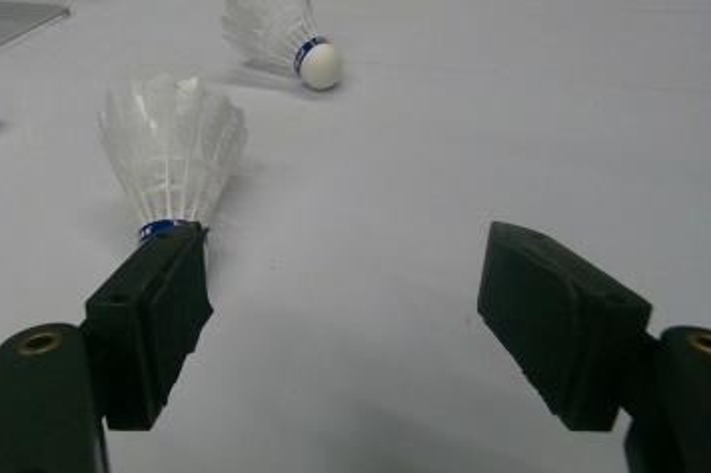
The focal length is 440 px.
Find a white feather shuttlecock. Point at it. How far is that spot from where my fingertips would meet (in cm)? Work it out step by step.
Where the fingertips would meet: at (343, 264), depth ≈ 11.2 cm
White feather shuttlecock: at (172, 124), depth ≈ 16.7 cm
Forward = object depth - fingertip depth = 16.7 - 11.2 = 5.5 cm
Right of the fingertips ≈ -6.1 cm
Down from the fingertips ≈ -5.1 cm
Distance = √(forward² + right² + down²) = √(5.5² + (-6.1)² + (-5.1)²) = 9.7 cm
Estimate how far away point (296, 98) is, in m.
0.260
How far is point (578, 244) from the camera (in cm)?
16.4
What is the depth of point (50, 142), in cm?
25.6
